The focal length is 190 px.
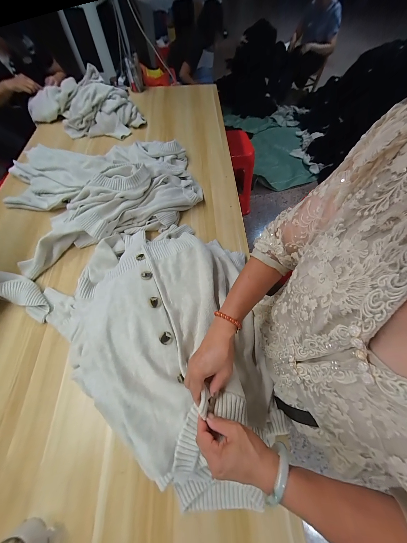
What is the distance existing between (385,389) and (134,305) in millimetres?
411

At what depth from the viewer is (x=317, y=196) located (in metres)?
0.269

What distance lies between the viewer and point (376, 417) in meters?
0.189

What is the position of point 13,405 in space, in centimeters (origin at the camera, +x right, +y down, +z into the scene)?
(-49.1, 34.7, 49.9)

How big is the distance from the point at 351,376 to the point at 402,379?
0.044m

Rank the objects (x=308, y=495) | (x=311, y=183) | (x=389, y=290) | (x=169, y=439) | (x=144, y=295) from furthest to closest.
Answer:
(x=311, y=183), (x=144, y=295), (x=169, y=439), (x=308, y=495), (x=389, y=290)

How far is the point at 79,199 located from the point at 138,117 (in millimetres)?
680

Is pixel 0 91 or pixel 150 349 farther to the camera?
pixel 0 91

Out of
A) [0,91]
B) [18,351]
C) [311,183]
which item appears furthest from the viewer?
[311,183]

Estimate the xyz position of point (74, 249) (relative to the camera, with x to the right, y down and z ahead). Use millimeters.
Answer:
(-447, -76, 673)

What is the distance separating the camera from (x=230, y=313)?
34.4 cm

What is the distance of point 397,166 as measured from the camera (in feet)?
0.562

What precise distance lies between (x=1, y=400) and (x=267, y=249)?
2.474ft

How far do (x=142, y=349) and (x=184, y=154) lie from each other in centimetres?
83.4

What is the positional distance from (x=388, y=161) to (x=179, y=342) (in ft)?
1.313

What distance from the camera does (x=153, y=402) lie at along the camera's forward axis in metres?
0.360

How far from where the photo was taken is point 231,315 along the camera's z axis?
13.44 inches

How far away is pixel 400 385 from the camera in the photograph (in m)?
0.165

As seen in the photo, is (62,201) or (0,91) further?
(0,91)

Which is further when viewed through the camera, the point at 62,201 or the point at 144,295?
the point at 62,201

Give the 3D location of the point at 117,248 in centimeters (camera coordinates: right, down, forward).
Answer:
(-29.0, -7.7, 65.5)

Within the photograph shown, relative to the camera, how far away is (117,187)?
0.683 m

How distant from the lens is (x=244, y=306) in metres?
0.349
